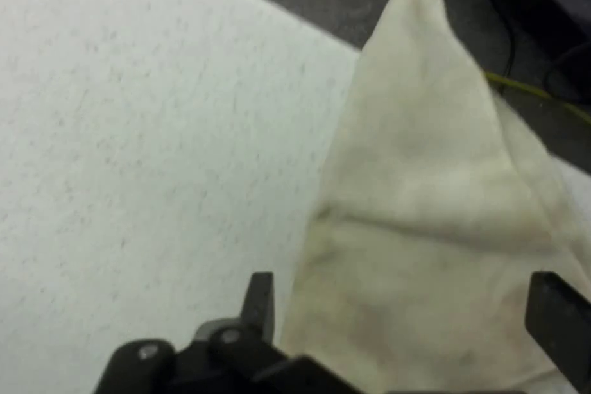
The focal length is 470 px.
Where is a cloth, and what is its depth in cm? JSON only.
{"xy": [443, 218], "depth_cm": 28.2}
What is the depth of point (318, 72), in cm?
27.3
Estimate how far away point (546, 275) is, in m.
0.15
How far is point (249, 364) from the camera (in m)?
0.10
